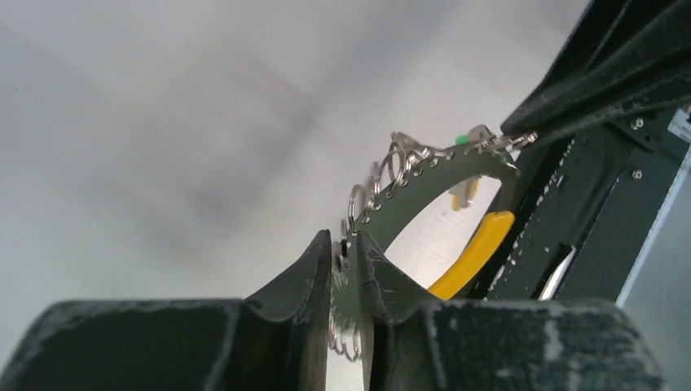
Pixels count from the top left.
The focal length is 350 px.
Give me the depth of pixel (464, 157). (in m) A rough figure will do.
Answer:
0.16
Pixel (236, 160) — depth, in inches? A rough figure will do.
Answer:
13
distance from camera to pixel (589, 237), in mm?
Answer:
349
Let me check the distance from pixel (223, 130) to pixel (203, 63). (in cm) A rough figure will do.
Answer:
7
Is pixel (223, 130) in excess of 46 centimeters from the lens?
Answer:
Nope.
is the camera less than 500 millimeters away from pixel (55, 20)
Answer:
Yep.
